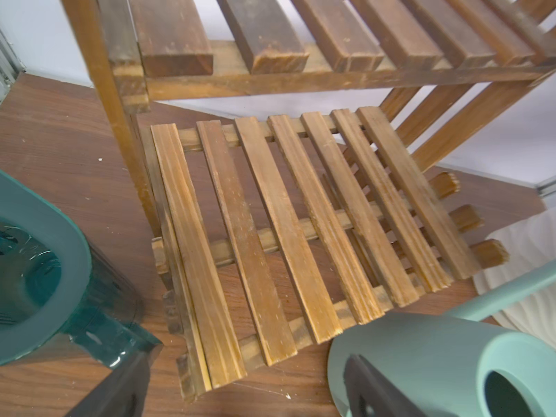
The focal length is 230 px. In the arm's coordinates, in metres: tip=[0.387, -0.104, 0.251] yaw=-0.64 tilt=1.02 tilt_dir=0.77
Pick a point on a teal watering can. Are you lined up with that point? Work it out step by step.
Teal watering can: at (467, 368)
Spot straight below the gripper: (217, 355)
Gap right in the picture ≈ 0.200 m
Gap up in the picture ≈ -0.008 m
Picture right, in the arm's axes = (cos(yaw), sin(yaw)) = (cos(-0.64), sin(-0.64)) = (0.802, -0.597)
Picture up, in the arm's axes = (-sin(yaw), cos(yaw)) = (0.597, 0.802)
Move = gap right × picture right + gap up × picture up = 0.200 × (0.802, -0.597) + (-0.008) × (0.597, 0.802) = (0.156, -0.126) m
Target = tip + move = (0.387, -0.104) + (0.156, -0.126) = (0.543, -0.230) m
Length of the move = √(0.156² + (-0.126)²) = 0.201 m
Lined up (within 0.02 m)? 0.201 ≥ 0.02, so no
